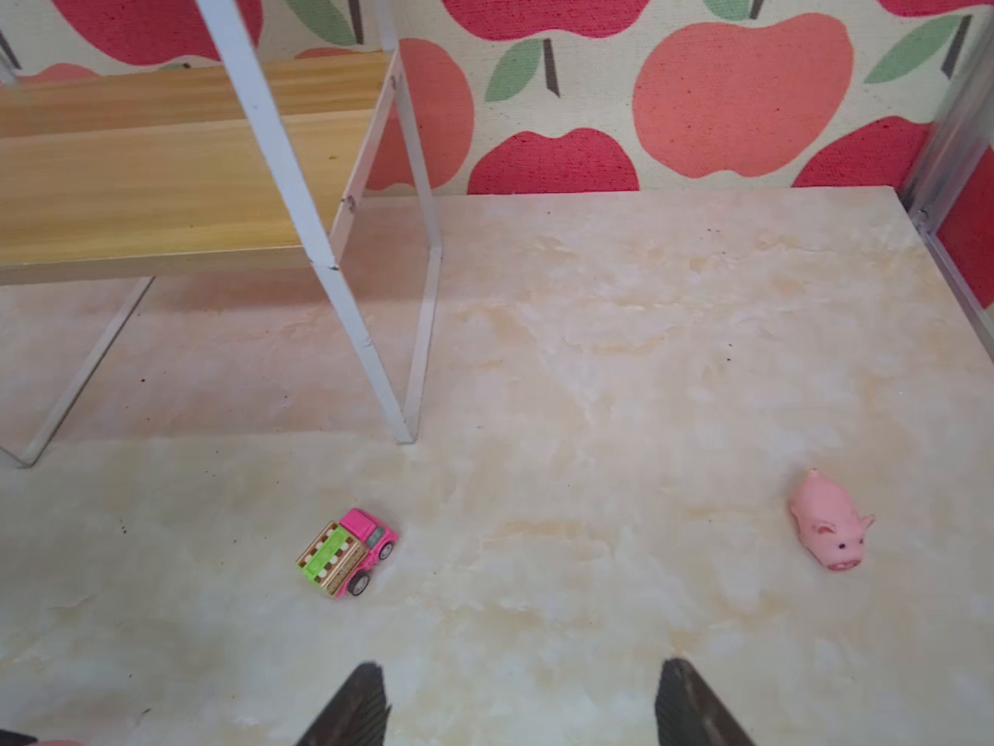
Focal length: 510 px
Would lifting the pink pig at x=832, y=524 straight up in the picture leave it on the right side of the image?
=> yes
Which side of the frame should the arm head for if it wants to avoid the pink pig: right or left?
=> left
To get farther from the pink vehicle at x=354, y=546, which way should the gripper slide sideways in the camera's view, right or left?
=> right
